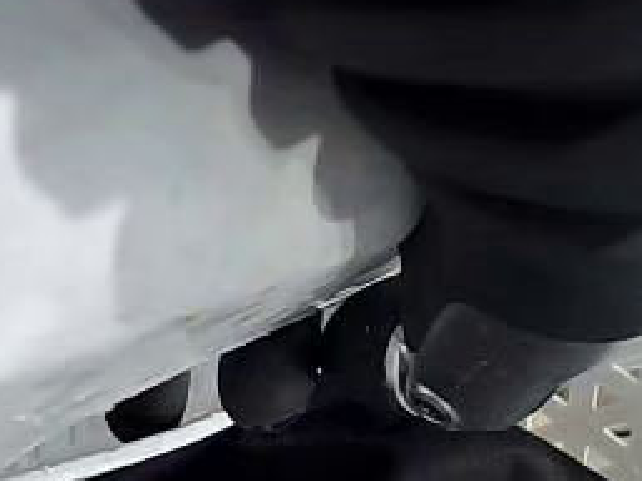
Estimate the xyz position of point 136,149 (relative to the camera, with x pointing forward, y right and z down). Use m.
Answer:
(0.054, -0.013, -0.007)

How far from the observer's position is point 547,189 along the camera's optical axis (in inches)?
2.52

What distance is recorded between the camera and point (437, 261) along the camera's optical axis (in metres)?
0.076

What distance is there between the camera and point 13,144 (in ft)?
0.156

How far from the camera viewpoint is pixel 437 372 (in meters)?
0.096

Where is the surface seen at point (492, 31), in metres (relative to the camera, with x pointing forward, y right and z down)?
(0.056, 0.011, -0.014)

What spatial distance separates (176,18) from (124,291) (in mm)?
20

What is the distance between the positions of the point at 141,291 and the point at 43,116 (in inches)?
0.62

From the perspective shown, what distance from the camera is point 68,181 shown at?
0.051 metres

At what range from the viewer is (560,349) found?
0.080m

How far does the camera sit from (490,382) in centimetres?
9.1

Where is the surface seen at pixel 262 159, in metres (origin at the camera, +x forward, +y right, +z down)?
(0.062, -0.005, -0.007)

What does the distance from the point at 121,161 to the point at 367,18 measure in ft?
0.068

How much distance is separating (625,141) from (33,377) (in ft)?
0.153

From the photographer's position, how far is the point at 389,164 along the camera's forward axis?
0.235ft

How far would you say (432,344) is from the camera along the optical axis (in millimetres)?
90
